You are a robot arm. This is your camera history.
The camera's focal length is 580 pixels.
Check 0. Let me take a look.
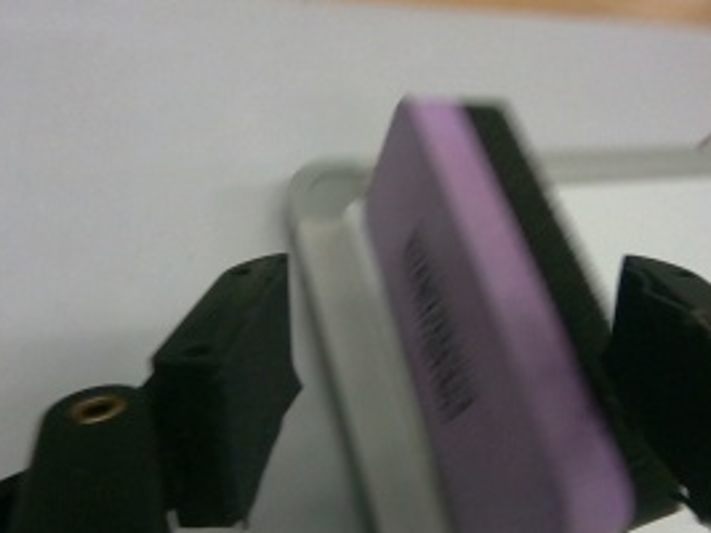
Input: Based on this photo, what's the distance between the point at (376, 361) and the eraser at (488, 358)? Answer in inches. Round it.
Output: 2 in
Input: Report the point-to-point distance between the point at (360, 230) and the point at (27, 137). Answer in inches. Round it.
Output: 4 in
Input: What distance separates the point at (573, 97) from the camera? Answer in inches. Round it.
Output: 10 in
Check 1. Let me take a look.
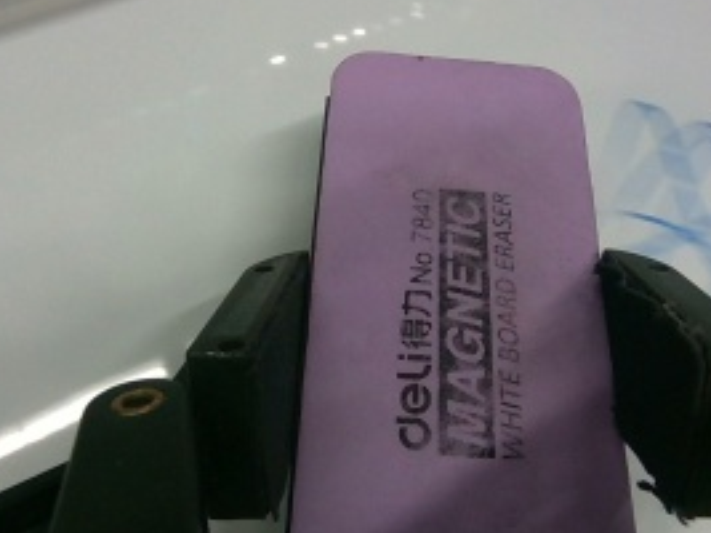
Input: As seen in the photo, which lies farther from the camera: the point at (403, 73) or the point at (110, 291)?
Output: the point at (110, 291)
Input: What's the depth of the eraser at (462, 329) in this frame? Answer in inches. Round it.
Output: 3 in
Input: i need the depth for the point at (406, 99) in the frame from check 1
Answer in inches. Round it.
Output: 4 in
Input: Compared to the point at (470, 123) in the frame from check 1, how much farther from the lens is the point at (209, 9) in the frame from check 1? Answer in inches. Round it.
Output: 2 in
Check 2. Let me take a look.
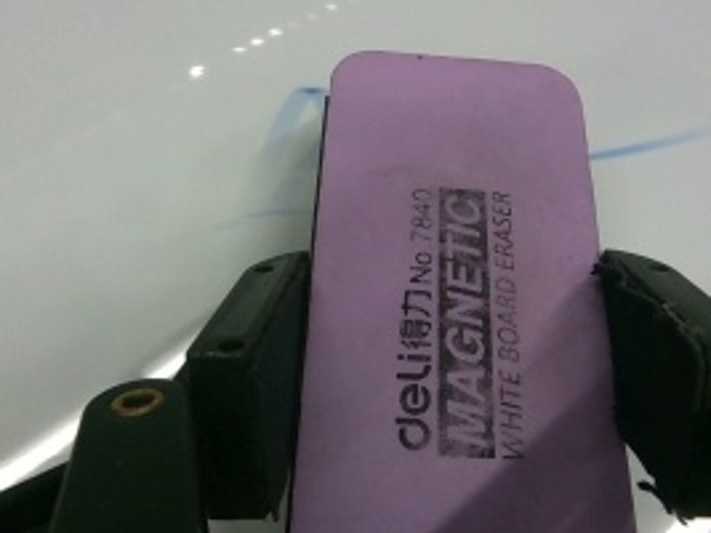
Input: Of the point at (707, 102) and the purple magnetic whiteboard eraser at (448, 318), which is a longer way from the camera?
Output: the point at (707, 102)
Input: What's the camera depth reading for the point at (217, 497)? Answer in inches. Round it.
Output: 3 in
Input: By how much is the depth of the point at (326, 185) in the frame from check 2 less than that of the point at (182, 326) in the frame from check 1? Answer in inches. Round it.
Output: 1 in
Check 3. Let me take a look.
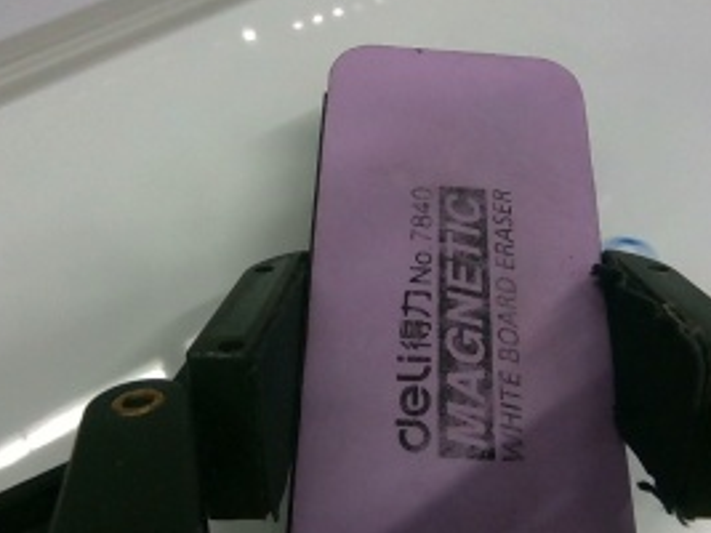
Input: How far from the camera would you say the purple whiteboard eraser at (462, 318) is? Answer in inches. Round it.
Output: 3 in
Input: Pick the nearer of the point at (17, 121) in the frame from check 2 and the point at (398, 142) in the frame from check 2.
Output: the point at (398, 142) in the frame from check 2
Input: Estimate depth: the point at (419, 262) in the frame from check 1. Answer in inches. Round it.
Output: 3 in
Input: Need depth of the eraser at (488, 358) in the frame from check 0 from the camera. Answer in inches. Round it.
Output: 4 in
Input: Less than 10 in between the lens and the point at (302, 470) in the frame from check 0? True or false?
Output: true
